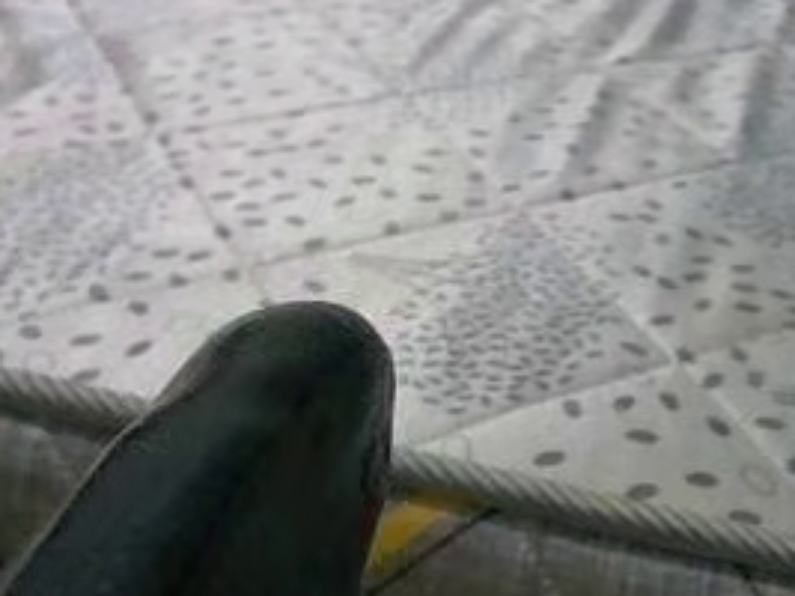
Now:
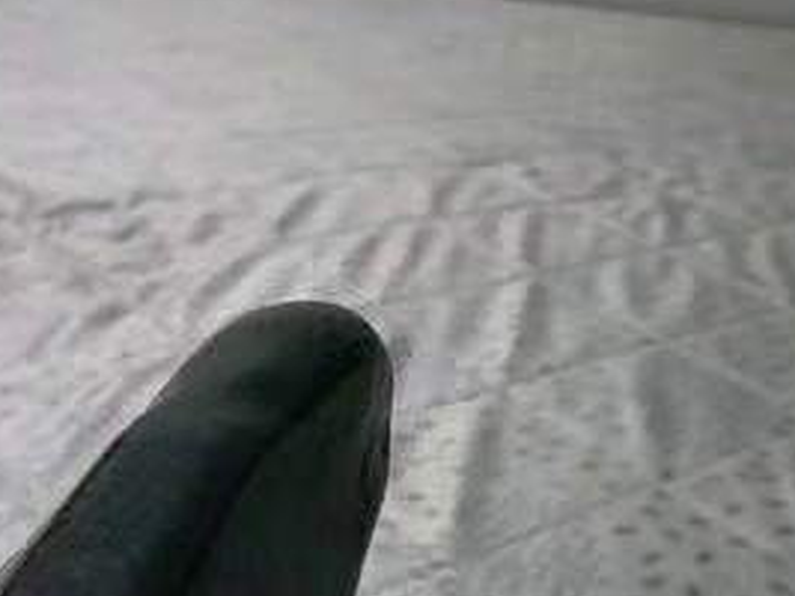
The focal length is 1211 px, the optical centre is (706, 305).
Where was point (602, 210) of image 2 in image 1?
out of view
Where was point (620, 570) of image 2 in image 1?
out of view
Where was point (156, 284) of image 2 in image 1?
out of view
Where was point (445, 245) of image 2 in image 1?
out of view
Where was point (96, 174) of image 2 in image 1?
out of view
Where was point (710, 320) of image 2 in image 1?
out of view
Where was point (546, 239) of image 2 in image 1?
out of view
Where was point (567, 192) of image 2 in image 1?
out of view
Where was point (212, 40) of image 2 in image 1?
out of view
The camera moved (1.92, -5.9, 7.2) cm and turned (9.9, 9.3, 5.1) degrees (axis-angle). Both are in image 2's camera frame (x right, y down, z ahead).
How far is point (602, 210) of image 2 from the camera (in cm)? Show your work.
Match in image 1: out of view, so can't triangulate
Estimated depth ≈ 76.5 cm
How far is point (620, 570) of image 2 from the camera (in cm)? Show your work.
Match in image 1: out of view, so can't triangulate
Estimated depth ≈ 42.0 cm
